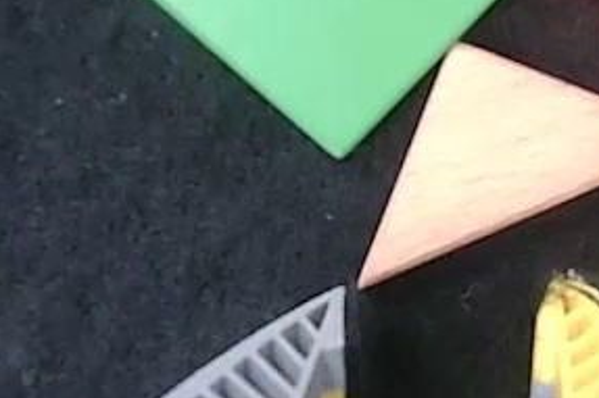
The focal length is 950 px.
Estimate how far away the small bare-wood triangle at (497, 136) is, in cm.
12.3
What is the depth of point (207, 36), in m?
0.12
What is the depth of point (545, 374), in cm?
11.6
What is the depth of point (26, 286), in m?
0.13
